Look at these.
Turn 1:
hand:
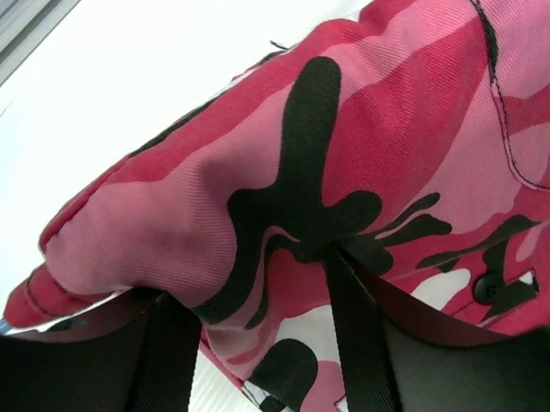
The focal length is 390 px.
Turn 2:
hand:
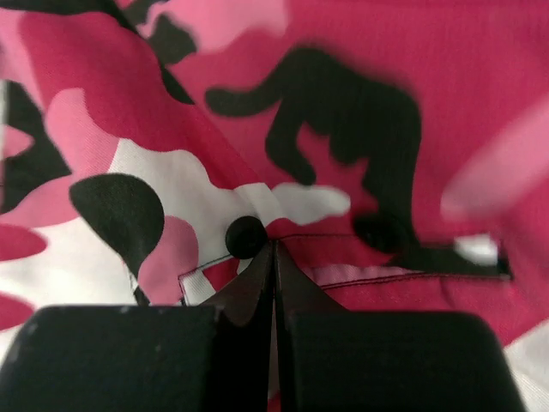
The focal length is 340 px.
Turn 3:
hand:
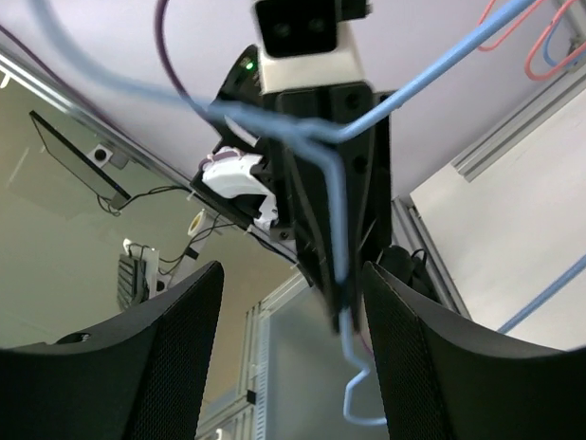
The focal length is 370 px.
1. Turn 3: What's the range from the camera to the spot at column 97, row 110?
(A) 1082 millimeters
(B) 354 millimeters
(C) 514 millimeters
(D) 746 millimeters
D
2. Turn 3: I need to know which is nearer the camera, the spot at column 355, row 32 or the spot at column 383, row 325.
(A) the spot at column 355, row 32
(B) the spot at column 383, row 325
B
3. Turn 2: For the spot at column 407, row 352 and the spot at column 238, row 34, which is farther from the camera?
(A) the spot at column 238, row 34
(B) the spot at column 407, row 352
A
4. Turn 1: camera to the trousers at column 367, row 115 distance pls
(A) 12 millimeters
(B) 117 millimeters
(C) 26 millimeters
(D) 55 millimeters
B
